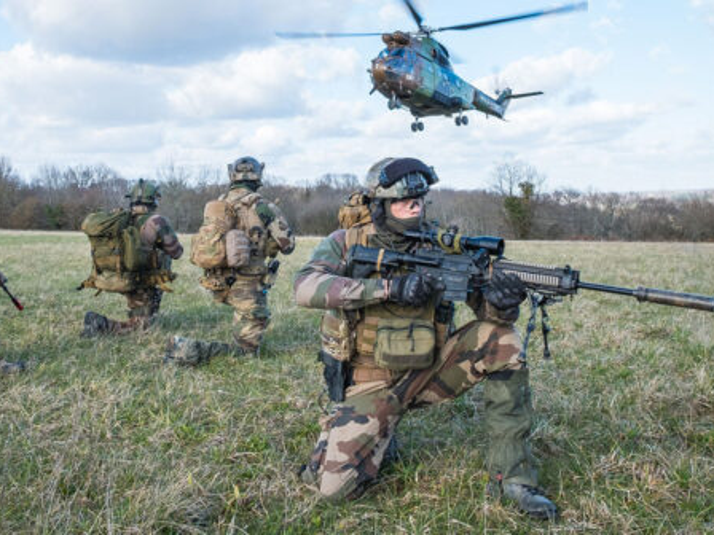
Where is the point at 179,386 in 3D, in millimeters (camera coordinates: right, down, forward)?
(-1597, 1067, 5639)

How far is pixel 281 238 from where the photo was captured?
7598 millimetres

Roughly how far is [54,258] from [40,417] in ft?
55.1

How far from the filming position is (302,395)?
5538mm

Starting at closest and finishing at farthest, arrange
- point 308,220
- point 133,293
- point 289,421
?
point 289,421, point 133,293, point 308,220

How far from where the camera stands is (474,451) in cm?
443

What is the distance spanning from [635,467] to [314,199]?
209 feet

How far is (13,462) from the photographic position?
153 inches

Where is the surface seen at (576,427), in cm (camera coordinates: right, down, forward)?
(163, 120, 497)

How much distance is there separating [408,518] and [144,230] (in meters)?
5.79

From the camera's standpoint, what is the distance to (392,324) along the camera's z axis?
4121 mm

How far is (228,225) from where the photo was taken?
24.5 feet

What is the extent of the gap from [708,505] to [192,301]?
8.86 meters

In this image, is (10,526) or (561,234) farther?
(561,234)

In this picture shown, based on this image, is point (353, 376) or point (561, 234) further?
point (561, 234)

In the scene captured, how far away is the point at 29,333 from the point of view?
26.0 ft

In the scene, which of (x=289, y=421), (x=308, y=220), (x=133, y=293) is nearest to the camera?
(x=289, y=421)

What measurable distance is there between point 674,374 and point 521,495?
10.9 ft

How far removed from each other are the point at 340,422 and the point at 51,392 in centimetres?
278

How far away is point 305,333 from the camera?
850 centimetres

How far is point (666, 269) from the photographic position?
16.7 m

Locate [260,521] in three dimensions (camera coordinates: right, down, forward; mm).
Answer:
(-541, 1422, 3550)
